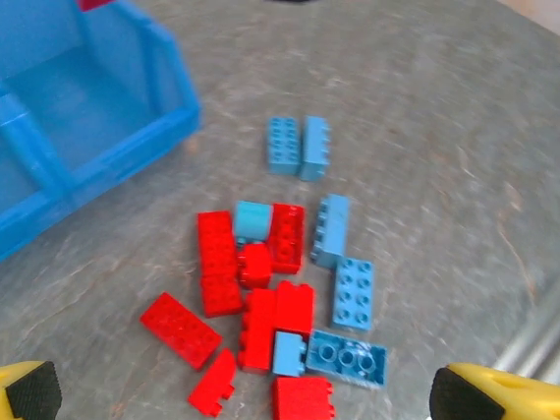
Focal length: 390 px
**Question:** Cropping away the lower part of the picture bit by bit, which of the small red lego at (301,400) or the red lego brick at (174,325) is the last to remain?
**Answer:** the red lego brick

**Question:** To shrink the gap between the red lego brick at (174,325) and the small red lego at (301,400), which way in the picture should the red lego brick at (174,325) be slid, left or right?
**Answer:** right

